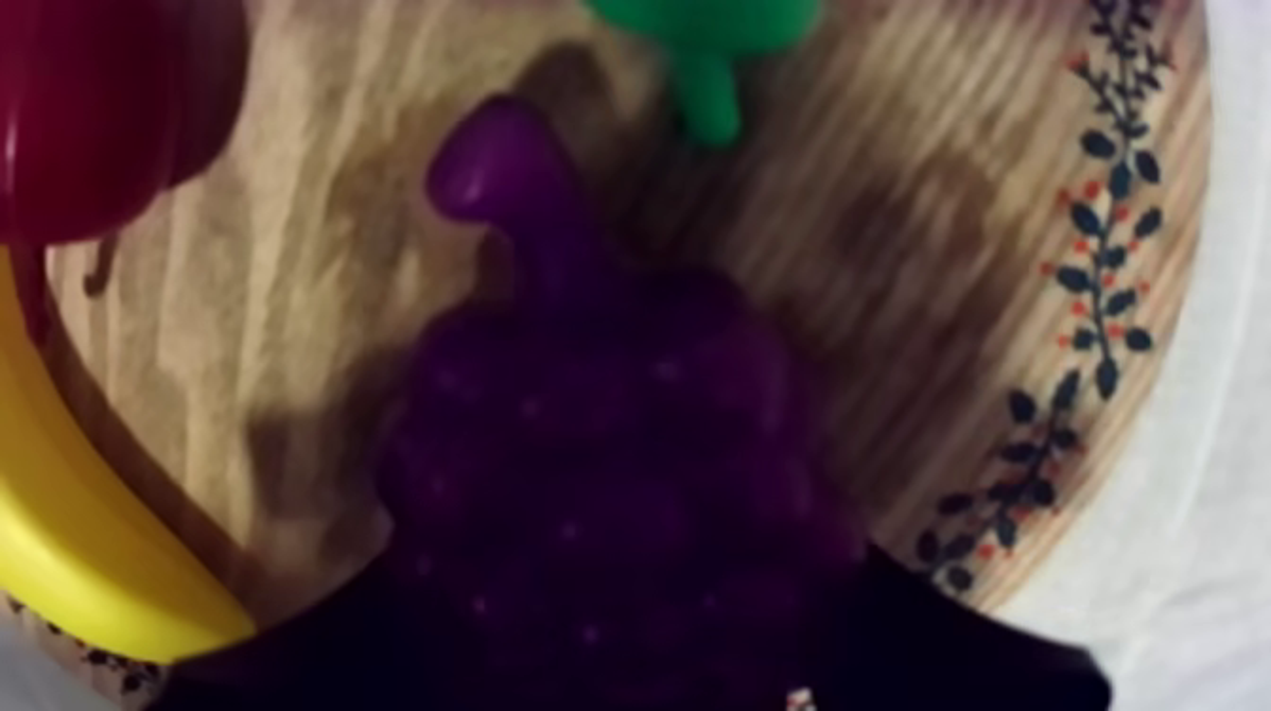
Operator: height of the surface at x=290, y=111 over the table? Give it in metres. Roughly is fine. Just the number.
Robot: 0.00
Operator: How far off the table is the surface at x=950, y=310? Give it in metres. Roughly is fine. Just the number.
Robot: 0.00
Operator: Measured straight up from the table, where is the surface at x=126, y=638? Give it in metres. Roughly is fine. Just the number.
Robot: 0.03
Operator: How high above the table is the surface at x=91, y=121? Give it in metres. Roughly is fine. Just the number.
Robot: 0.03
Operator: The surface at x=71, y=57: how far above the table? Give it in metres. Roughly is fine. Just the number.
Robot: 0.03
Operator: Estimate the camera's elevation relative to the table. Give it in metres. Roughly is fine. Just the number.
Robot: 0.11
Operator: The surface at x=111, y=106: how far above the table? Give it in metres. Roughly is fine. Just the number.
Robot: 0.03
